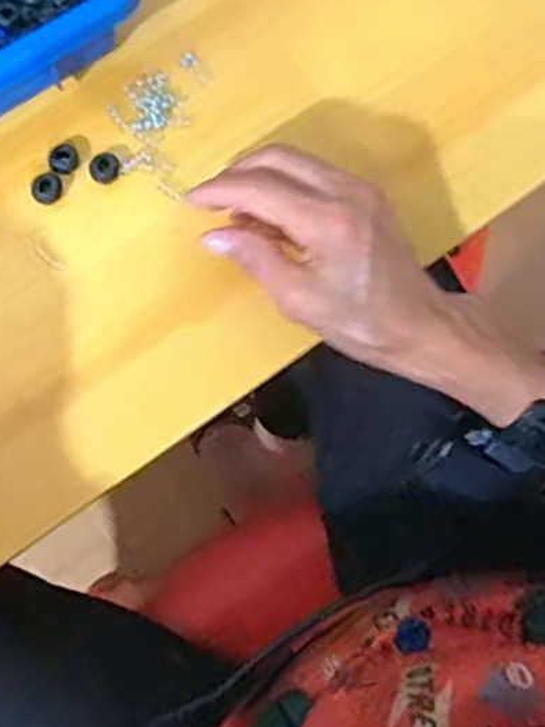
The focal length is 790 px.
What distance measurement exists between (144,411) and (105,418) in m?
0.020

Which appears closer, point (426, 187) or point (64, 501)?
point (64, 501)

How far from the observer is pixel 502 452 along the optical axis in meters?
0.409

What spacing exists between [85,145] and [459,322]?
0.219 meters

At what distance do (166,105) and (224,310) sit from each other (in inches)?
4.80

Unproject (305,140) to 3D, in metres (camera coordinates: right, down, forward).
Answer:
(0.018, -0.127, 0.439)

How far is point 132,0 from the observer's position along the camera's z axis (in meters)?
0.387

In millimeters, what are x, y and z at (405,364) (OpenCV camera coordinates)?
(59, -2, 375)

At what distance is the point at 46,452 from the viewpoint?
1.315 feet

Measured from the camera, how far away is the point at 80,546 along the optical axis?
0.829m

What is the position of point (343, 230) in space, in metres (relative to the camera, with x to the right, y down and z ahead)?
(0.030, -0.060, 0.348)

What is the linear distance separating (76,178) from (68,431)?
13.7 cm

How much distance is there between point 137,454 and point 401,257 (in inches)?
6.44

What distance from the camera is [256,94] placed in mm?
434

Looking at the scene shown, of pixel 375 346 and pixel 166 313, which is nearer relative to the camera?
pixel 375 346

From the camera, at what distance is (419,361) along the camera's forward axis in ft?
1.227

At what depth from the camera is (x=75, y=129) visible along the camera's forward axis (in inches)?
16.59

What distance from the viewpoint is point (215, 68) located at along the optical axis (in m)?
0.431

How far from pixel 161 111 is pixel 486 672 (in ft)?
1.029

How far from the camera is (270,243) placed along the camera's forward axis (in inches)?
14.88
